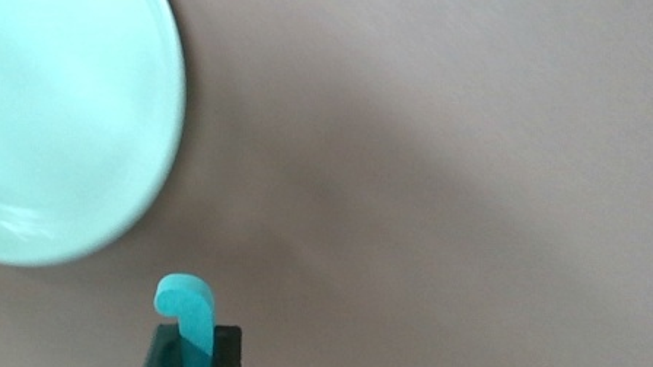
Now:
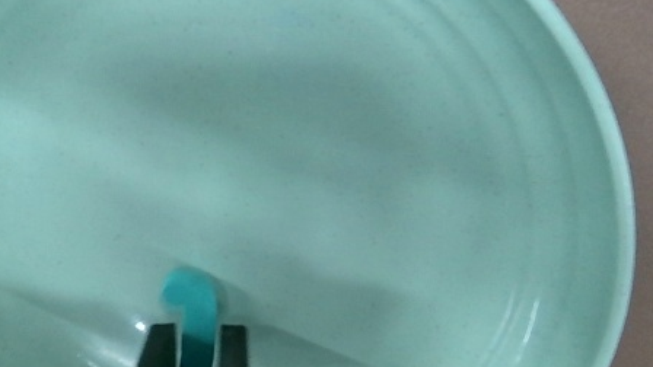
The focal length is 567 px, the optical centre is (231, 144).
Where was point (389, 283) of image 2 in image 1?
[98, 112]
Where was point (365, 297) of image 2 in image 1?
[85, 118]
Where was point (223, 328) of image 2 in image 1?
on the gripper
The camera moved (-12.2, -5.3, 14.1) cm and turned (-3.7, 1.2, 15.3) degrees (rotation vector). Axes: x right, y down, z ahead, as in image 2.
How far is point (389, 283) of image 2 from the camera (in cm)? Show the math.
Same point in image 1: (98, 112)
Lens distortion: small
Without the rotation = (98, 112) rotated by (3.7, -1.2, -15.3) degrees = (76, 114)
Disparity in x = 76 − 389 = -313 px
Pixels from centre = 76 − 231 = -155 px
Depth = (focal length × move right − pixels from centre × move ahead) ÷ disparity = (567 × (-12.2) − (-155) × 14.1) ÷ (-313) = (-6917.4 − (-2185.5)) ÷ (-313) = -4731.9 ÷ (-313) = 15.1 cm
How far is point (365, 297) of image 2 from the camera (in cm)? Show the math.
Same point in image 1: (85, 118)
Lens distortion: small
Without the rotation = (85, 118) rotated by (3.7, -1.2, -15.3) degrees = (65, 123)
Disparity in x = 65 − 365 = -300 px
Pixels from centre = 65 − 231 = -166 px
Depth = (focal length × move right − pixels from centre × move ahead) ÷ disparity = (567 × (-12.2) − (-166) × 14.1) ÷ (-300) = (-6917.4 − (-2340.6)) ÷ (-300) = -4576.8 ÷ (-300) = 15.3 cm
